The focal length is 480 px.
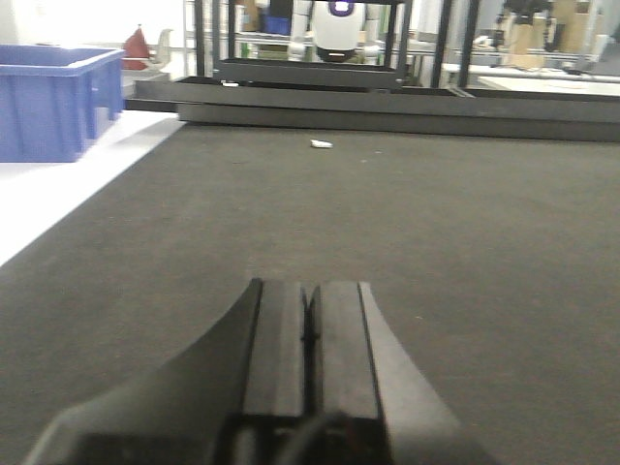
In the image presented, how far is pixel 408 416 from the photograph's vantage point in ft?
0.235

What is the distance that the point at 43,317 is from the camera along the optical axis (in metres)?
0.361

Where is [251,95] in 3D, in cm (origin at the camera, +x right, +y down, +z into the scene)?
(-10.0, -24.4, 100.8)

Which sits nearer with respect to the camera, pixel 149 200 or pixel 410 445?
pixel 410 445

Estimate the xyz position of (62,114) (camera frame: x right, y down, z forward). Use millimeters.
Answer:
(-384, -157, 783)

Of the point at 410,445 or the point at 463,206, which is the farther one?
the point at 463,206

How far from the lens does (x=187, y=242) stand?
491mm

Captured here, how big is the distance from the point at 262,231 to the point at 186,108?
58.7 centimetres

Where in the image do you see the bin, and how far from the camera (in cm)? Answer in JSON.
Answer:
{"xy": [54, 102], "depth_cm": 77.6}

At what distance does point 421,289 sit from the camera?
1.377 feet

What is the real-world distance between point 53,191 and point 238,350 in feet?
2.267

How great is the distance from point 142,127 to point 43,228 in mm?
575

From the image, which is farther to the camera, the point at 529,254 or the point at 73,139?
the point at 73,139

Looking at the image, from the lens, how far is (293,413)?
0.238 ft

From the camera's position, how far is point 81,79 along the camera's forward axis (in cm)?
82.2

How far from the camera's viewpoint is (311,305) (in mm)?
105

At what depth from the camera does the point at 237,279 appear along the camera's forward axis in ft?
1.387

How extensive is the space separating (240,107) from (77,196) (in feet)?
1.437
